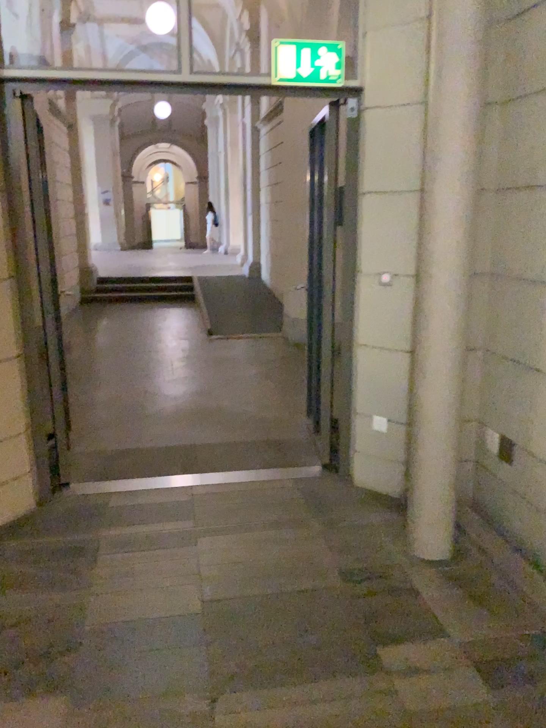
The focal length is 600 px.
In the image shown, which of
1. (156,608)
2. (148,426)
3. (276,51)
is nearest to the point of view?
(156,608)

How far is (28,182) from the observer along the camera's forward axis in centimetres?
300

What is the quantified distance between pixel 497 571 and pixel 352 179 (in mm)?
2073

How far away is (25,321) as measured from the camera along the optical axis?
313 centimetres

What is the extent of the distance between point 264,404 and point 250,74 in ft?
8.68

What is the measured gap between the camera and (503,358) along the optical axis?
2947 mm

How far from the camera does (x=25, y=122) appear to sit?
2965 mm

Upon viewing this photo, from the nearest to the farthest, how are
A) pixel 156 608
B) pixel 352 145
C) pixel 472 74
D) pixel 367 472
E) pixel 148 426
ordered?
pixel 156 608
pixel 472 74
pixel 352 145
pixel 367 472
pixel 148 426

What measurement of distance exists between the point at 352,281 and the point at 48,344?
65.9 inches

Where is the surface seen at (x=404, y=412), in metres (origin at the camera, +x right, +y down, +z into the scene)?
(0.68, 0.29, 3.11)

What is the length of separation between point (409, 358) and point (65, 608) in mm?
1778

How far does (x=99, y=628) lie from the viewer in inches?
90.1

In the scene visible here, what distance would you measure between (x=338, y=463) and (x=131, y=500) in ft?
4.19

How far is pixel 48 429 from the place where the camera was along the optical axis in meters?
3.23

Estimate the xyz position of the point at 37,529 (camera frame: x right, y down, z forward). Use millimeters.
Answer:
(-1164, 857, 2996)

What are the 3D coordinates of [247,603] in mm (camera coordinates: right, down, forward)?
(-98, 995, 2436)

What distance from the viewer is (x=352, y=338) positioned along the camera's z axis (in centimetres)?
341

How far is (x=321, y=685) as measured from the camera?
2012mm

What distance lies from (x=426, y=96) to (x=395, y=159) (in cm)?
59

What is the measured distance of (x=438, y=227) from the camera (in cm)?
244

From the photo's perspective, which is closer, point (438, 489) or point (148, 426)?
point (438, 489)

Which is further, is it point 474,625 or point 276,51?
point 276,51

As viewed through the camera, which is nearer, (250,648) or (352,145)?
(250,648)
